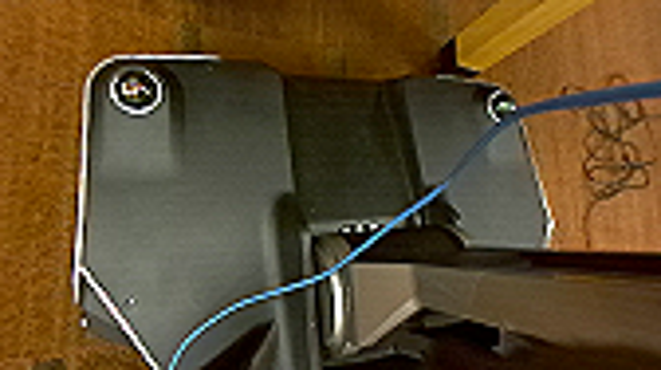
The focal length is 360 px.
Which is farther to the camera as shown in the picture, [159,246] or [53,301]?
[53,301]

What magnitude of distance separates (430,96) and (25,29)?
2.314ft

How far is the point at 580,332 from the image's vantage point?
0.15m

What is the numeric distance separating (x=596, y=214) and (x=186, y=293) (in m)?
1.15

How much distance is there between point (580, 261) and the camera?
0.676 ft

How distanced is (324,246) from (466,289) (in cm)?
18.1

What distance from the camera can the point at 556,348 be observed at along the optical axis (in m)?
0.16

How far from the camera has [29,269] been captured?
0.58m

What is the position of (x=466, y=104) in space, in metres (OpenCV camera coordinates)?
(0.216, -0.129, 0.567)

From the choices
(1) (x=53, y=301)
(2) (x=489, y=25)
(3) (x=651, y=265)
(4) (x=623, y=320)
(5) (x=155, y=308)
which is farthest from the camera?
(2) (x=489, y=25)

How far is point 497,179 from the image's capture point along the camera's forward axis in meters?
0.56

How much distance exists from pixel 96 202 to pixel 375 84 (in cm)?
42.3

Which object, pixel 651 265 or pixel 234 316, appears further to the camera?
pixel 234 316

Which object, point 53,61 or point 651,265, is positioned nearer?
point 651,265

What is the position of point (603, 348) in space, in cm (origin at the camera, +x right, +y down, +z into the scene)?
(11.3, 6.7, 14.7)

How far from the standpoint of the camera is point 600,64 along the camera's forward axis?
115.9 centimetres

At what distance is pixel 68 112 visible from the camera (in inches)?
24.66

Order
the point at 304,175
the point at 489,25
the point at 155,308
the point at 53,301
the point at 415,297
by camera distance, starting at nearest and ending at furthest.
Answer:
the point at 415,297 < the point at 155,308 < the point at 304,175 < the point at 53,301 < the point at 489,25

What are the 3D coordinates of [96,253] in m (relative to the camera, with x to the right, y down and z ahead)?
(-0.241, 0.071, 0.368)

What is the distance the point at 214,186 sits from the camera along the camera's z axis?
41.6 centimetres

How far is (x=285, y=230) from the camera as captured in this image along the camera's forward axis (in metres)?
0.42

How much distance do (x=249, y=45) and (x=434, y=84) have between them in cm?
41.6

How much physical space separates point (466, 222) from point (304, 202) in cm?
23.9
